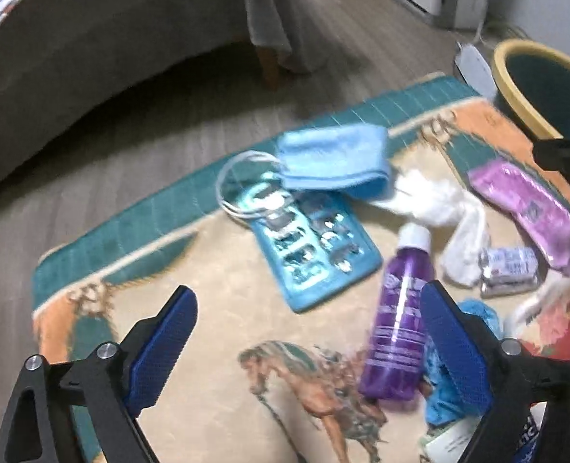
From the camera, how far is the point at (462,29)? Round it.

71 cm

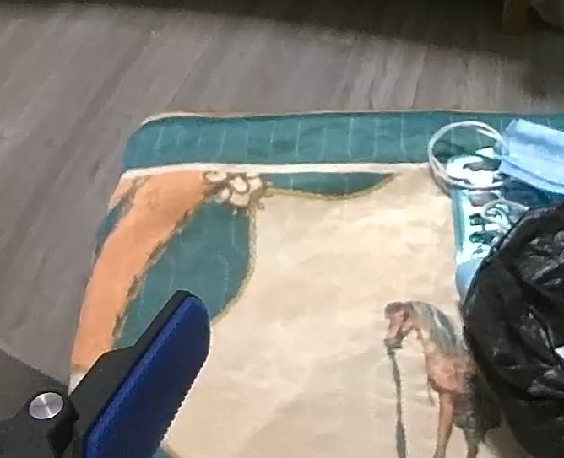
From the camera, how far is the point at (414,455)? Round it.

27 cm

